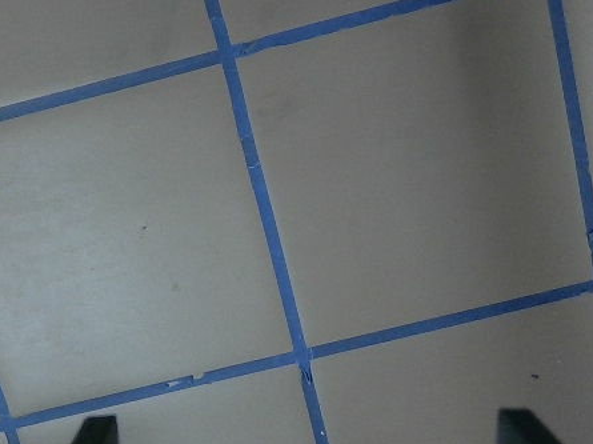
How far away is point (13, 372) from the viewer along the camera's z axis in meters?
0.486

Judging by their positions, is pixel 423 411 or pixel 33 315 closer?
pixel 33 315

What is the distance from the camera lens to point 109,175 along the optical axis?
45.9cm

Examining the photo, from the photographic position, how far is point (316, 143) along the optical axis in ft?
1.517

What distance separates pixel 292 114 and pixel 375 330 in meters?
0.180

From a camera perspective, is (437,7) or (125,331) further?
(125,331)

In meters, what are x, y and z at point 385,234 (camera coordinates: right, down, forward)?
(0.068, 0.009, 0.479)

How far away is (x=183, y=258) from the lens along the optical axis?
0.475 metres

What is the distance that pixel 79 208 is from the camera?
0.463 meters

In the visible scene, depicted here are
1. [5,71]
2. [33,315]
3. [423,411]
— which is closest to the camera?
[5,71]

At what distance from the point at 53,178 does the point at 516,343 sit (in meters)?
0.380

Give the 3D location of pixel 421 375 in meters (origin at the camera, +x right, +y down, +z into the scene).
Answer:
(0.099, 0.121, 0.503)

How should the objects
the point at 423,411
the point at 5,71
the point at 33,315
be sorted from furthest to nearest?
1. the point at 423,411
2. the point at 33,315
3. the point at 5,71

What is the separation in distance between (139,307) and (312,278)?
5.40 inches

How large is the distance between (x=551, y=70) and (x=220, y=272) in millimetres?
287

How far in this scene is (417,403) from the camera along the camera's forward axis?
0.508m

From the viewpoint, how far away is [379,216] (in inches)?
18.74

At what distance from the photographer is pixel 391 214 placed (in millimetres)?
476

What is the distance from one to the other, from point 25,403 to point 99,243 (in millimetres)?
148

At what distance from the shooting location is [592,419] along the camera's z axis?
51.8cm

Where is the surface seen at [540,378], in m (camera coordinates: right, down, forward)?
(0.193, 0.123, 0.508)

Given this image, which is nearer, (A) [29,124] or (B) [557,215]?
(A) [29,124]

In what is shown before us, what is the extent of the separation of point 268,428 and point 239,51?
0.977ft
